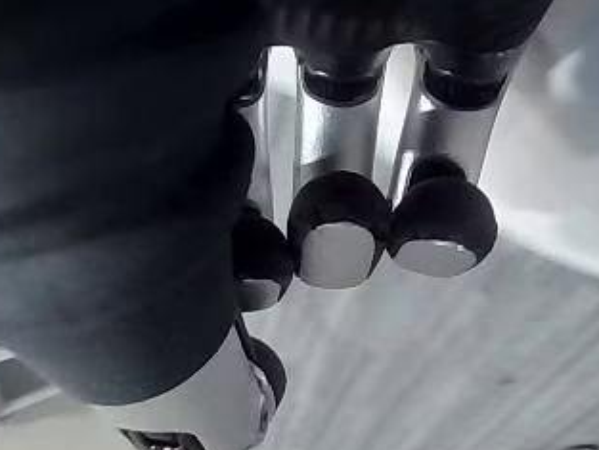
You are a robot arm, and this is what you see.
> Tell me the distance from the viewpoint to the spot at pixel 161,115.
2.7 in.
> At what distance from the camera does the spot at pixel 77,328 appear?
3.3 in.
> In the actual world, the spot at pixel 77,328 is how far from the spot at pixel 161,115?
1.4 in.
